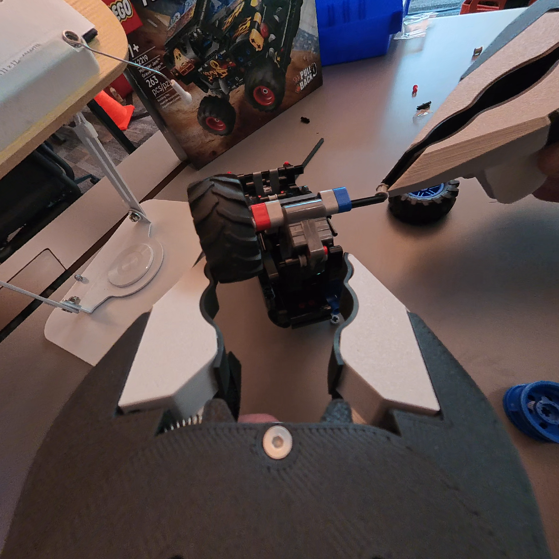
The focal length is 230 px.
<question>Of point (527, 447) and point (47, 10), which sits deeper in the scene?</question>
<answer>point (47, 10)</answer>
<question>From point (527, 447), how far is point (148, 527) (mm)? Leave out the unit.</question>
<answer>198</answer>
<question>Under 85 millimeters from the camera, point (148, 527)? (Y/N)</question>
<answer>Y</answer>
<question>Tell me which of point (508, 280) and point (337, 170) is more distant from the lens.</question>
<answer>point (337, 170)</answer>
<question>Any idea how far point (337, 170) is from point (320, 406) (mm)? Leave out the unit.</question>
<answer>259</answer>
